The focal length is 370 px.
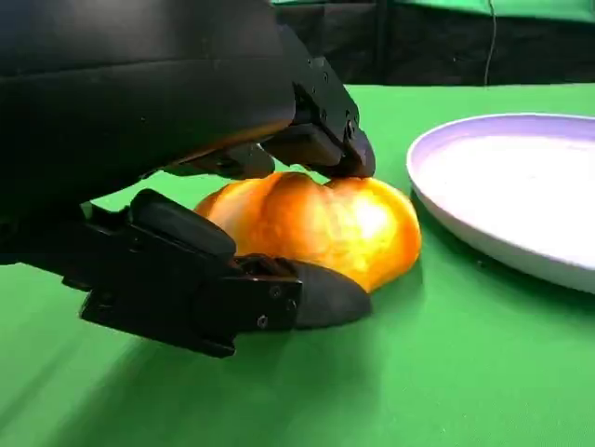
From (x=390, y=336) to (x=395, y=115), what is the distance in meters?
0.301

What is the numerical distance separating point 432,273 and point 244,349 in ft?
0.304

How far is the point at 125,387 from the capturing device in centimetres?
12.9

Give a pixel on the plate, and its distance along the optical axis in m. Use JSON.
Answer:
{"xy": [502, 196], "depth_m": 0.228}

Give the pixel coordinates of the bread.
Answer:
(316, 228)

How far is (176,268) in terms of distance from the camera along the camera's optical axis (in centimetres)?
8.2

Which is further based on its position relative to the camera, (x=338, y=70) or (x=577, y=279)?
(x=338, y=70)

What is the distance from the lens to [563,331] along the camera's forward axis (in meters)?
0.140

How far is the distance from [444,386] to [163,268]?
100 millimetres

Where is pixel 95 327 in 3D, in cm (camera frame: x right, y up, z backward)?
(-8.8, -4.4, -15.5)

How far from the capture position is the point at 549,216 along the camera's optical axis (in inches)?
8.15

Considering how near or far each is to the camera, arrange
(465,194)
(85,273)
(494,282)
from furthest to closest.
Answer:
(465,194) > (494,282) > (85,273)

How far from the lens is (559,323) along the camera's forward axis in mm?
143

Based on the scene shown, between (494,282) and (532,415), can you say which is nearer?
(532,415)

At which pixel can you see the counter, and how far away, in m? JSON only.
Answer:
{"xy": [446, 372], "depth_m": 0.128}

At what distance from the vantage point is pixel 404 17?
0.748 meters

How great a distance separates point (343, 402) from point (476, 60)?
834 millimetres

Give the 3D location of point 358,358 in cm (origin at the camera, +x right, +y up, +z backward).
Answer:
(2.1, -4.9, -13.5)

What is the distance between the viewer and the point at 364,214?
14.1 cm

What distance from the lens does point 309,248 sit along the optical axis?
0.122 metres
